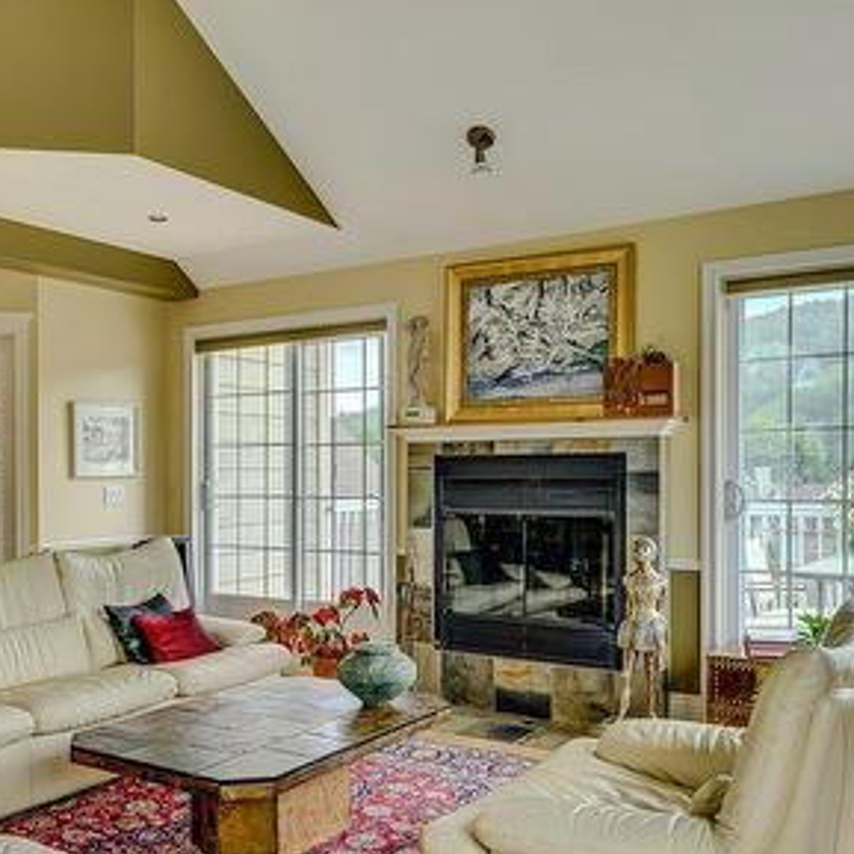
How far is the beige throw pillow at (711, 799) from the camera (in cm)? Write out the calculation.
Edge pixels: (721, 773), (700, 817)
True size ~ 12.2 cm
Apparent size = sqrt((721 - 700)**2 + (817 - 773)**2) = 49 px
Focal length ~ 990 px
Distance = focal length * true size / apparent size = 990 * 12.2 / 49 = 246.5 cm
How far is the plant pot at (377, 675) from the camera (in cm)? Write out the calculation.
Edge pixels: (337, 675), (416, 675)
True size ~ 30.1 cm
Apparent size = 416 - 337 = 79 px
Distance = focal length * true size / apparent size = 990 * 30.1 / 79 = 377.2 cm
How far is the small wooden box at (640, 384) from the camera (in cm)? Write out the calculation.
Edge pixels: (603, 384), (677, 384)
True size ~ 37.0 cm
Apparent size = 677 - 603 = 74 px
Distance = focal length * true size / apparent size = 990 * 37.0 / 74 = 495.0 cm
